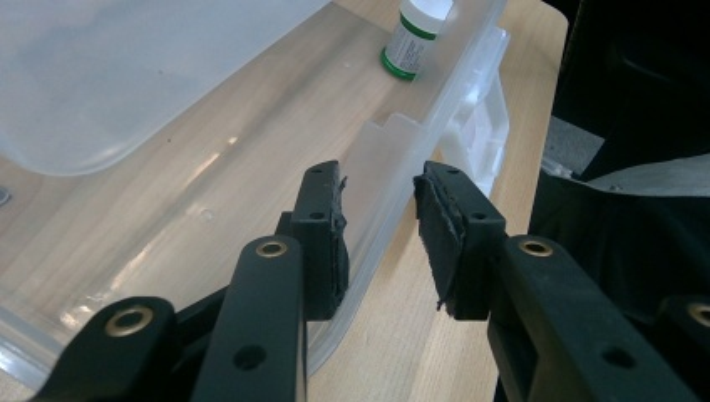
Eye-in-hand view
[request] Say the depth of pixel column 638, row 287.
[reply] Roughly 23.4 cm
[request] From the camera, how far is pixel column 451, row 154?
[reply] Roughly 15.0 cm
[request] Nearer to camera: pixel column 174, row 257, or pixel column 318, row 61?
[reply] Pixel column 174, row 257
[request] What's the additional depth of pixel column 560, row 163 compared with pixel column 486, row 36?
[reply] Roughly 114.8 cm
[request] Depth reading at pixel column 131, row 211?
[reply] Roughly 17.8 cm
